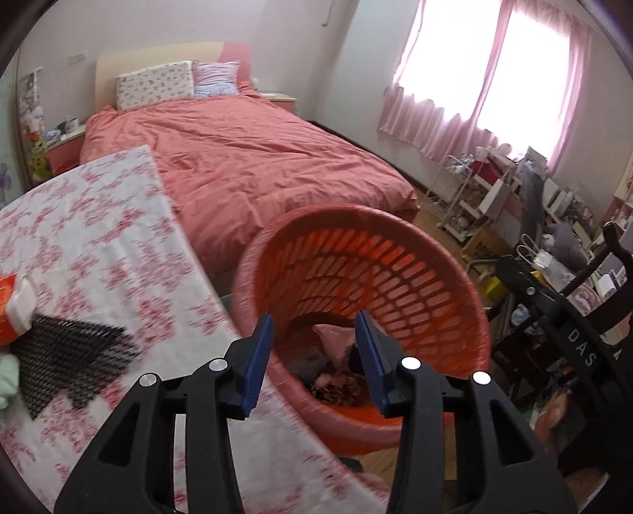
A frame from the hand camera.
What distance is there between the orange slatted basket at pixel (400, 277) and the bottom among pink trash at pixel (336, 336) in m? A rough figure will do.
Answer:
Roughly 0.16 metres in a straight line.
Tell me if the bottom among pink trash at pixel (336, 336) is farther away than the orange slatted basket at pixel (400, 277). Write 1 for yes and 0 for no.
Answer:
1
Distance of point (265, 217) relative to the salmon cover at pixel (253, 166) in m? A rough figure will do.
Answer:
About 0.30 metres apart.
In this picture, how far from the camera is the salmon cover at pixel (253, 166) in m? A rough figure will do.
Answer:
It's 0.83 metres away.
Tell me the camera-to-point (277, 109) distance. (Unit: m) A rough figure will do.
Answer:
Depth: 1.58 metres.
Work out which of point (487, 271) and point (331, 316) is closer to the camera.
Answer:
It looks like point (331, 316) is nearer.
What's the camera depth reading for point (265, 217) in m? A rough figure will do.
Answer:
It's about 0.66 metres away.
